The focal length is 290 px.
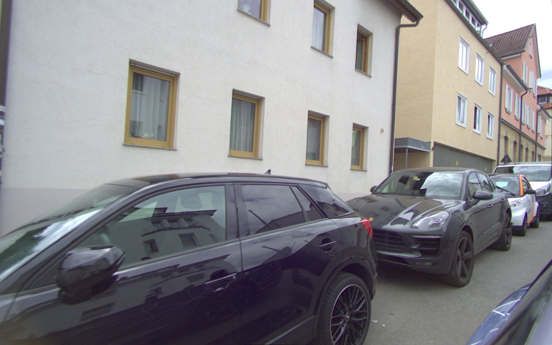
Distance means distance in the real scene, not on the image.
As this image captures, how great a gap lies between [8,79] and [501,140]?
24.1 m

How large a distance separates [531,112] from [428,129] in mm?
20078

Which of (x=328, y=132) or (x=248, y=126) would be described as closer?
(x=248, y=126)

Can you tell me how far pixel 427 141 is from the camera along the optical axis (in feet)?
39.9

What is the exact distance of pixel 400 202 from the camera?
421 centimetres

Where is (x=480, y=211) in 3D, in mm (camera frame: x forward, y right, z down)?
(4428, 3229, 636)

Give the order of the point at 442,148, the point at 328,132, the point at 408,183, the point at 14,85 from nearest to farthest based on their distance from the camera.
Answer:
the point at 14,85 → the point at 408,183 → the point at 328,132 → the point at 442,148

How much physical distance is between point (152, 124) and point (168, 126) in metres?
0.30

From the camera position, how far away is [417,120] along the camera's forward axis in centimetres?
1296

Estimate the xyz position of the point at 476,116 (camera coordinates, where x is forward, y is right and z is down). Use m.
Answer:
(15.76, 11.27, -2.79)

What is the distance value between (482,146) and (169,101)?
59.9 ft

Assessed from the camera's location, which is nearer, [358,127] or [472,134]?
[358,127]

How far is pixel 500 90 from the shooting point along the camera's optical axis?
61.5ft

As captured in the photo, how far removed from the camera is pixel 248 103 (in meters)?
6.57

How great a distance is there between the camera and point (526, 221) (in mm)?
7123

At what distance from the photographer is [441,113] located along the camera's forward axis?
1281 cm

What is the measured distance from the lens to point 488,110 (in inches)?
677

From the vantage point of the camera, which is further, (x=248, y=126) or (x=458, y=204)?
(x=248, y=126)

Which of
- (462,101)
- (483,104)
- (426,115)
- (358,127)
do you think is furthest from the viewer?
(483,104)

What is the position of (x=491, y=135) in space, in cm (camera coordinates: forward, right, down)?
(1760, 1354, -201)

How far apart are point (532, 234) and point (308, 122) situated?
20.4ft

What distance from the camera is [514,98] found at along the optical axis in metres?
20.9

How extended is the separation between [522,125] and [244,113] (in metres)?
26.4
